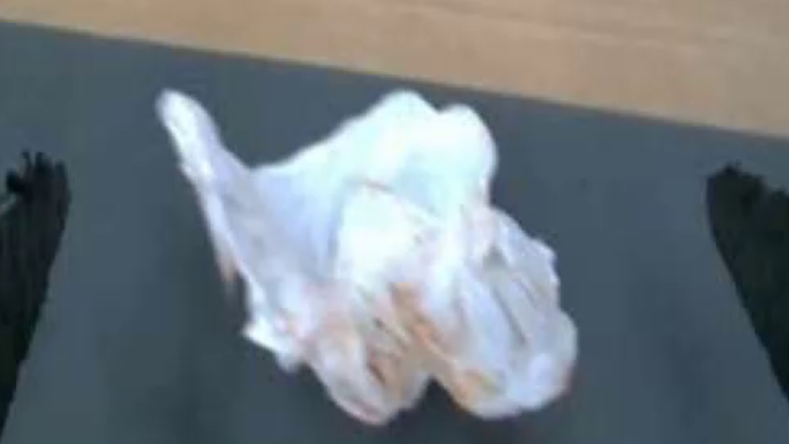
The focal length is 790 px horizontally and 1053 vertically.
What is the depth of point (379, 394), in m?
0.159
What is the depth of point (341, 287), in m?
0.157
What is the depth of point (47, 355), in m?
0.162
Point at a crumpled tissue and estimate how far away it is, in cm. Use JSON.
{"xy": [378, 271], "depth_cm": 16.0}
